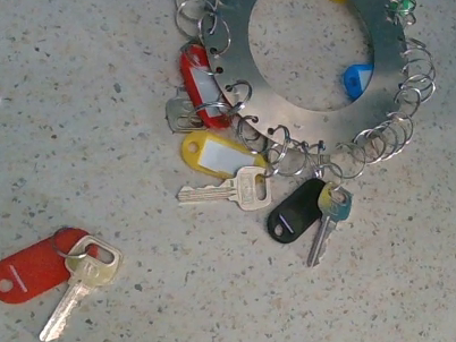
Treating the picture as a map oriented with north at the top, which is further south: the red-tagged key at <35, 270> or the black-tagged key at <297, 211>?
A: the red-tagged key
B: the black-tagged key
A
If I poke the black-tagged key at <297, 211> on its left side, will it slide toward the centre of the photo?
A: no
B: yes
A
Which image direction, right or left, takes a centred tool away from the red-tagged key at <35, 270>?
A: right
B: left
A
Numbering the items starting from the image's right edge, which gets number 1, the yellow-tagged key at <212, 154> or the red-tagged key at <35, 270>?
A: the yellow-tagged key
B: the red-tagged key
A
